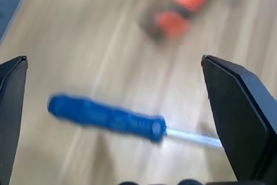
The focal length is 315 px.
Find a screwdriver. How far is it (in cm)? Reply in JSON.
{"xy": [107, 116], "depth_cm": 22.3}
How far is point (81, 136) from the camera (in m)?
0.23
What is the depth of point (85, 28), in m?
0.26
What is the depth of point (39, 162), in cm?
23.5
